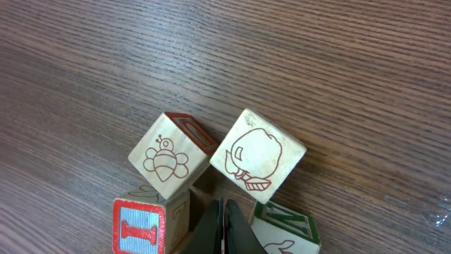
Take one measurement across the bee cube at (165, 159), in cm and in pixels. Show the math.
Real size ≈ 3.8 cm
Edge pixels: (146, 179), (199, 126)
Size in the image = sqrt((199 - 146)^2 + (179 - 126)^2) = 75 px
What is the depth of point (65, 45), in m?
0.16
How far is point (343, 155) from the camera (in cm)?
11.4
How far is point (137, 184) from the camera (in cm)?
14.5
